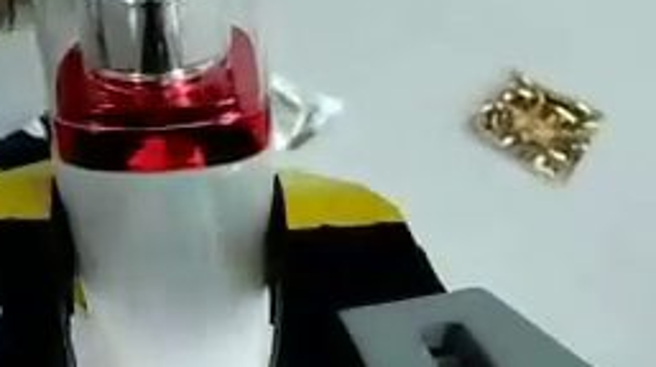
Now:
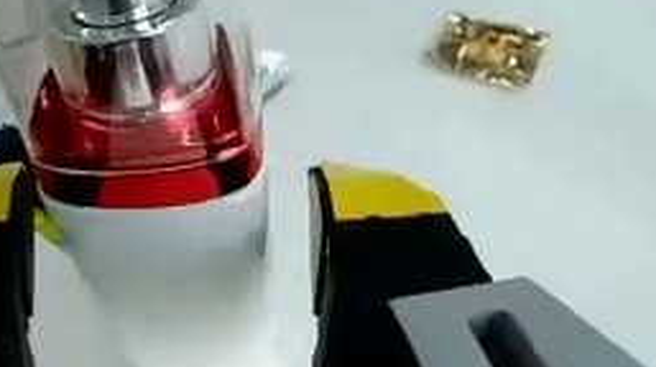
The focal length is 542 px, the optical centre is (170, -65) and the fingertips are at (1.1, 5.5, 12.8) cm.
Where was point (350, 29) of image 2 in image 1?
[399, 74]
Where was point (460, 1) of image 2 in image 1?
[517, 57]
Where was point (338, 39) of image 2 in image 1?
[384, 83]
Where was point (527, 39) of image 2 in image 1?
[579, 118]
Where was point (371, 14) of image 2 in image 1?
[423, 58]
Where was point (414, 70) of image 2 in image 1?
[456, 137]
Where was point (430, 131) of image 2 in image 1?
[459, 213]
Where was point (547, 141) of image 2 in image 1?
[575, 245]
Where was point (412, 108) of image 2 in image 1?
[446, 182]
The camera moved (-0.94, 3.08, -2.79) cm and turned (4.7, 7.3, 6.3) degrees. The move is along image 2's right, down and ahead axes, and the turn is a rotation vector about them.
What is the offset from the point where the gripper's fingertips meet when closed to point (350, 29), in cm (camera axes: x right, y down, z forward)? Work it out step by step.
Same point in image 1: (399, 74)
Lens distortion: too large to triangulate
Estimated depth ~ 31.0 cm
Right of the camera ~ 10.8 cm
Down from the camera ~ 5.6 cm
From the fingertips = (right, down, depth) - fingertips = (10.8, 5.6, 31.0) - (1.1, 5.5, 12.8) = (9.7, 0.1, 18.2) cm
Would the fingertips close on that exact spot? no
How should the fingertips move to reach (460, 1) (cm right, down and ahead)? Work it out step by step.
Same point in image 1: (517, 57)
Lens distortion: too large to triangulate
Estimated depth ~ 31.3 cm
Right of the camera ~ 18.8 cm
Down from the camera ~ 4.2 cm
From the fingertips = (right, down, depth) - fingertips = (18.8, 4.2, 31.3) - (1.1, 5.5, 12.8) = (17.7, -1.3, 18.5) cm
Would the fingertips close on that exact spot? no
